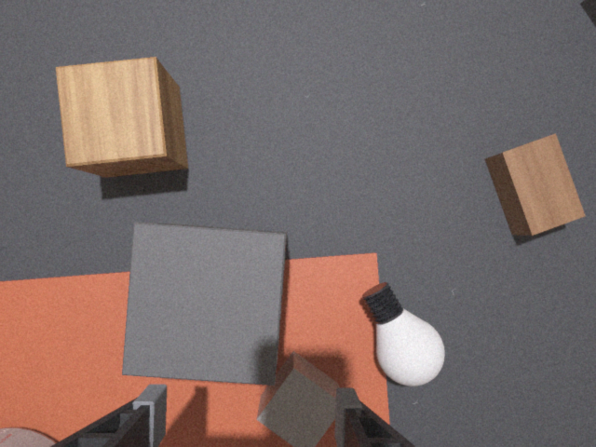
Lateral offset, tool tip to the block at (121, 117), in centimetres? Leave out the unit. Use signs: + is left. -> 5.3
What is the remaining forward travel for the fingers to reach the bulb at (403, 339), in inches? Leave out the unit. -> 1.8
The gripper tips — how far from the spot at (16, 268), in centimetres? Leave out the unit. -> 14.5
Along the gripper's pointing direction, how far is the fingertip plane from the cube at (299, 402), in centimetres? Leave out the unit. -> 4.5
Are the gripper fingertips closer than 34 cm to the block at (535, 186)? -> Yes.
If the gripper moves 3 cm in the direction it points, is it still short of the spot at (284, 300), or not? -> Yes.
